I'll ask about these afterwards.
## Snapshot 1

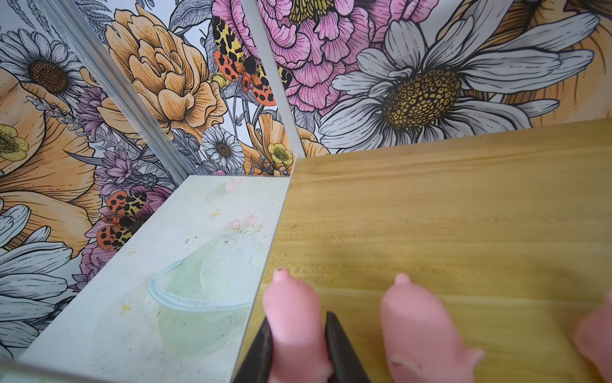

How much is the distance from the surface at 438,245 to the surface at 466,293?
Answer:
~2.8 cm
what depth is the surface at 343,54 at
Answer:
~32.2 cm
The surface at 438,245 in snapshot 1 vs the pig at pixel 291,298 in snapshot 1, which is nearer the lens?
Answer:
the pig at pixel 291,298 in snapshot 1
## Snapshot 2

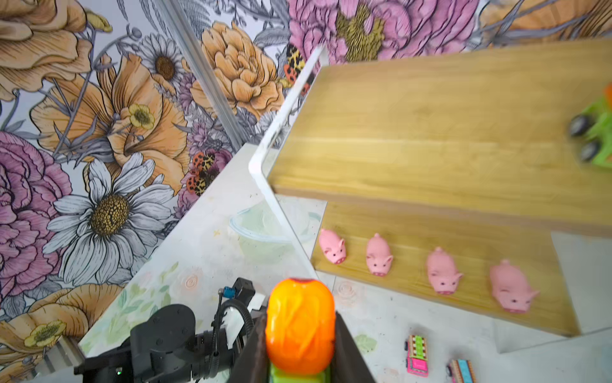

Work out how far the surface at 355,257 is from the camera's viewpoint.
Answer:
~30.9 cm
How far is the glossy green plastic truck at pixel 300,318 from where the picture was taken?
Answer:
~7.2 cm
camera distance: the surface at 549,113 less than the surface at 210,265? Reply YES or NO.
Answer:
YES
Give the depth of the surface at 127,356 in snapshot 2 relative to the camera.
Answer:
~28.3 cm
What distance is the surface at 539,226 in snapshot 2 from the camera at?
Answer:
~12.4 cm
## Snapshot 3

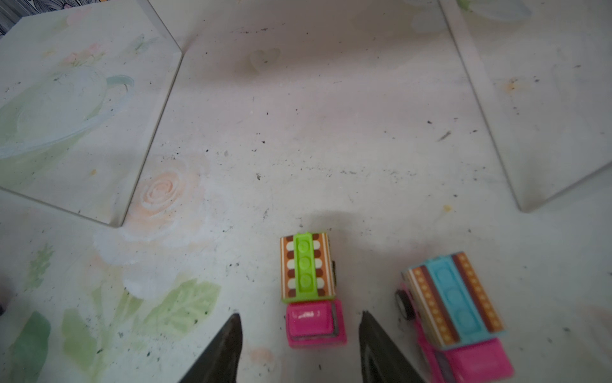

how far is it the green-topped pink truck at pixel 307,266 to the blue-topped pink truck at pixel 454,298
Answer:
~5.9 cm
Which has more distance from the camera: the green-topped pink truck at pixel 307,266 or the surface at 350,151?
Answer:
the surface at 350,151
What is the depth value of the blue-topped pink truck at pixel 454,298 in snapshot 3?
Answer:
~8.3 cm
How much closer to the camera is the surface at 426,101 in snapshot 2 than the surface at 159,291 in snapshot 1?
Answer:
18.1 cm
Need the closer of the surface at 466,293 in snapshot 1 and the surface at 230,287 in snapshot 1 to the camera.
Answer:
the surface at 466,293 in snapshot 1
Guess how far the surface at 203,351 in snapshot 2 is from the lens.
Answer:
~31.6 cm
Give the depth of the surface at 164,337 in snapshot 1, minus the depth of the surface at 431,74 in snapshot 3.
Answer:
15.1 cm
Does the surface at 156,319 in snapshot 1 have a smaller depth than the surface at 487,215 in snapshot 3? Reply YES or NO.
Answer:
NO
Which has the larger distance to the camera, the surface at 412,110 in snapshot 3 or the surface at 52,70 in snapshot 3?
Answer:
the surface at 52,70 in snapshot 3
